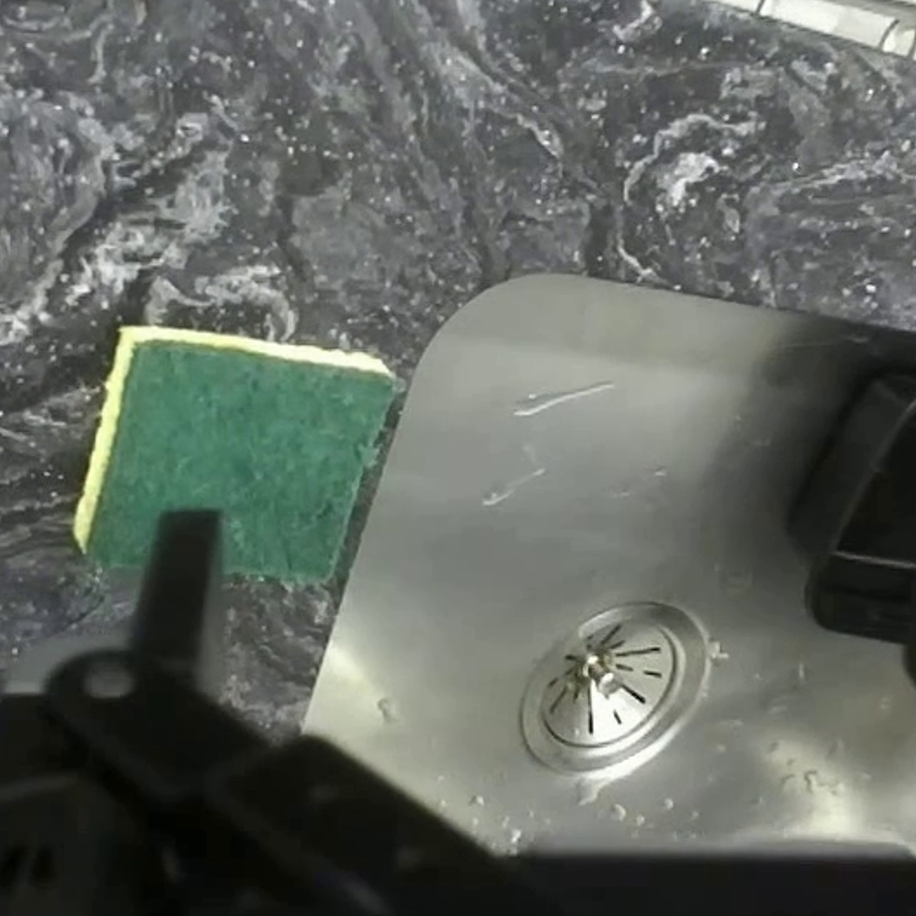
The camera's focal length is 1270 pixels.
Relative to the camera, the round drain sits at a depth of 72 cm.
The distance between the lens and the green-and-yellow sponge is 36 cm.
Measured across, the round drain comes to 11 cm.
